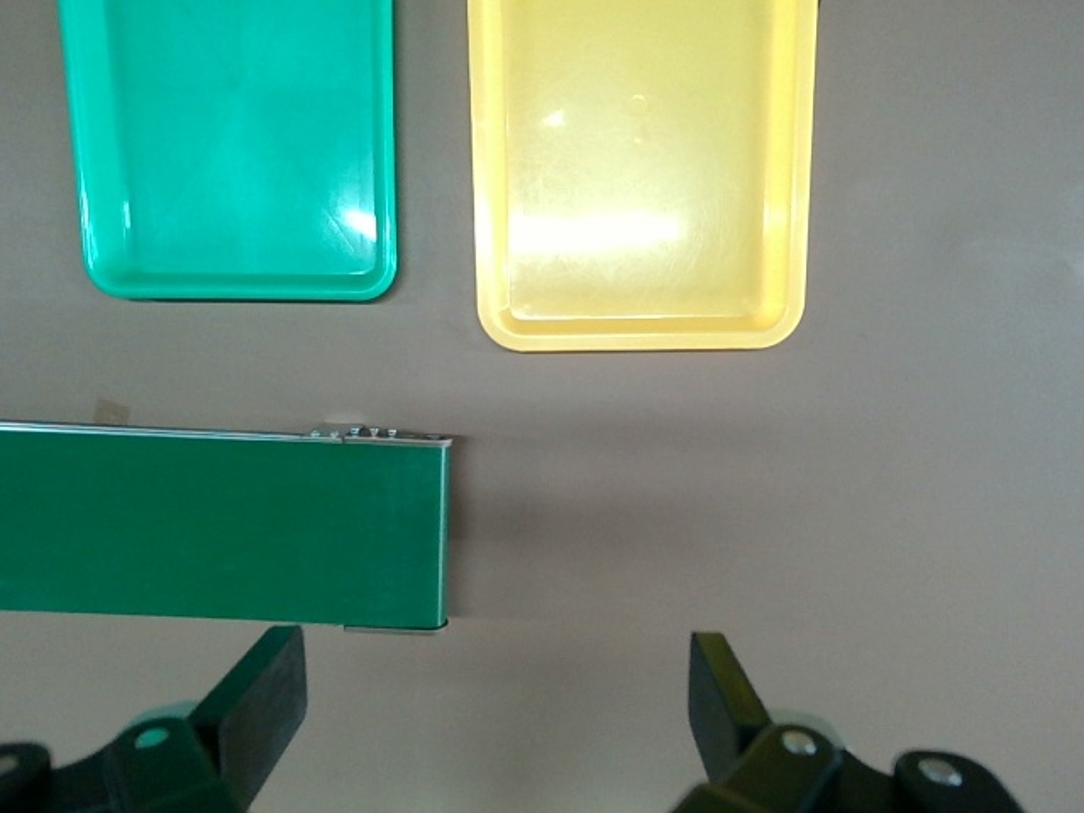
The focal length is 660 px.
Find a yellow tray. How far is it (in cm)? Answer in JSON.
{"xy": [644, 161], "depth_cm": 53.5}
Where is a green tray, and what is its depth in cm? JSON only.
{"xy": [237, 146], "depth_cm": 53.3}
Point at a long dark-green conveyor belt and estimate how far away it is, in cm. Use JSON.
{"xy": [204, 527], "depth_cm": 51.1}
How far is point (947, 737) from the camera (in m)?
0.61
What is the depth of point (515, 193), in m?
0.54
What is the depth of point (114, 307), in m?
0.55
